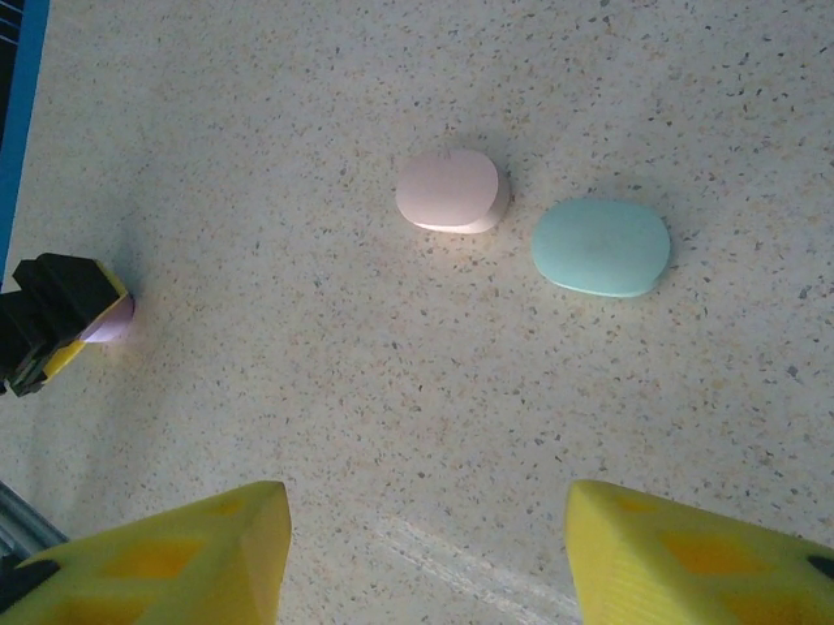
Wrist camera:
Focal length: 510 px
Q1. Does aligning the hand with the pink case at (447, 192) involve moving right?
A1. yes

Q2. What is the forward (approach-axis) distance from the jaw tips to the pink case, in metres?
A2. approximately 0.19 m

